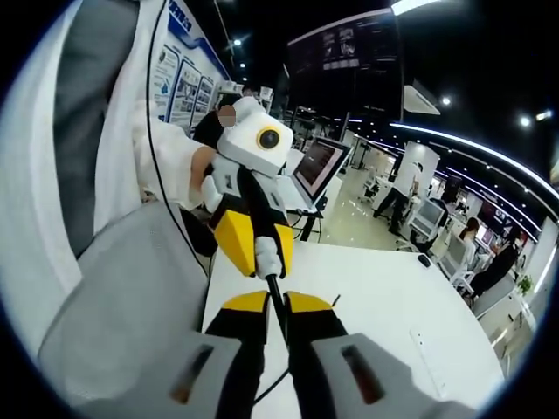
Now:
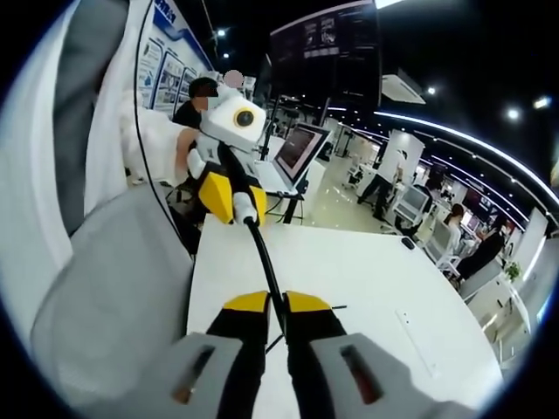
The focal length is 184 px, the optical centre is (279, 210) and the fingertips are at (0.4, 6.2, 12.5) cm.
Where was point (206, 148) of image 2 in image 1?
[224, 175]
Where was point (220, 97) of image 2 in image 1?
[239, 112]
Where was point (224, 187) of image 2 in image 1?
[245, 229]
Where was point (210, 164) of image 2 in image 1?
[228, 197]
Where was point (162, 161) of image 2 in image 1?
[175, 182]
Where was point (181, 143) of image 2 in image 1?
[196, 163]
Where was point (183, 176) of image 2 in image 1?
[198, 201]
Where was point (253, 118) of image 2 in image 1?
[279, 138]
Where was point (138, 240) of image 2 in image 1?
[151, 258]
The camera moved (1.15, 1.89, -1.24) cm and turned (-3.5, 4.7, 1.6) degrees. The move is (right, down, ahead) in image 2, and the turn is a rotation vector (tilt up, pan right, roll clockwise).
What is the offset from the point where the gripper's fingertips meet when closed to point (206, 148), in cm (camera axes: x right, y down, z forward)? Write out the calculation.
In image 1: (224, 175)
Lens distortion: too large to triangulate
Estimated depth ≈ 18.4 cm
Right of the camera ≈ -8.0 cm
Down from the camera ≈ -6.8 cm
From the fingertips = (right, down, depth) - fingertips = (-8.0, -6.8, 18.4) - (0.4, 6.2, 12.5) = (-8.4, -13.0, 5.9) cm
Between the fingers? no
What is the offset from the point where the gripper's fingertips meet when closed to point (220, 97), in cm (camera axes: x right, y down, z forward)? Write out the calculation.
In image 1: (239, 112)
Lens distortion: too large to triangulate
Estimated depth ≈ 19.3 cm
Right of the camera ≈ -7.5 cm
Down from the camera ≈ -14.3 cm
From the fingertips = (right, down, depth) - fingertips = (-7.5, -14.3, 19.3) - (0.4, 6.2, 12.5) = (-7.9, -20.5, 6.8) cm
Between the fingers? no
